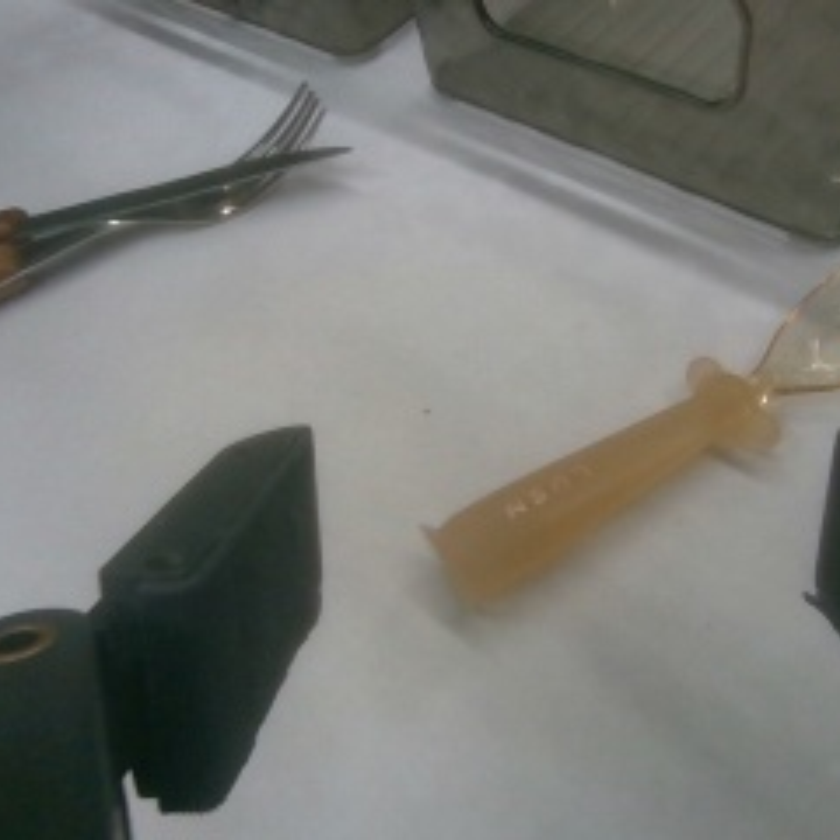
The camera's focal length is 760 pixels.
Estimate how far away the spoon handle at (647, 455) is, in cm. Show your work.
Actual size: about 7.8 cm
Edge pixels: (447, 568), (761, 391)
Size in the image = sqrt((761 - 447)^2 + (568 - 391)^2) = 360 px
Distance = focal length * actual size / size in the image = 760 * 7.8 / 360 = 16.5 cm
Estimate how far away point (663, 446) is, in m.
0.162
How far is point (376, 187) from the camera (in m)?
0.238
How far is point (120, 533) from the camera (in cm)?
18.2
